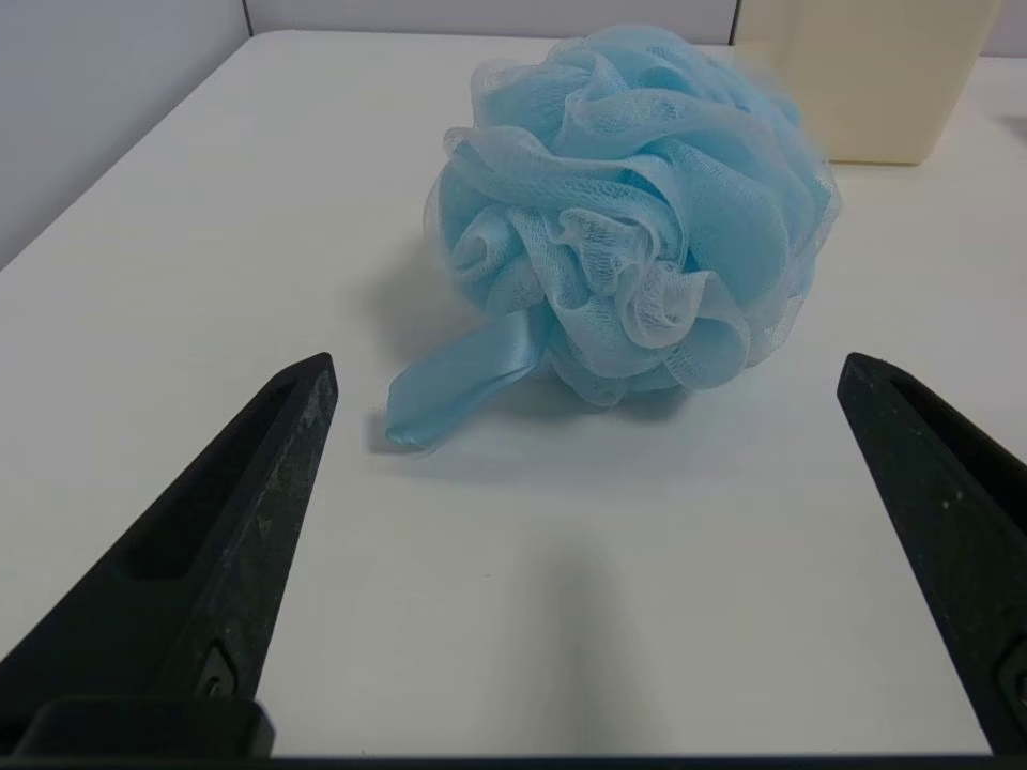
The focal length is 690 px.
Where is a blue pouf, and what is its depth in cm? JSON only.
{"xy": [632, 210], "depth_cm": 18.5}
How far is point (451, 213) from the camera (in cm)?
21.9
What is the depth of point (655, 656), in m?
0.182
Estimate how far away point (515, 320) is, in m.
0.201
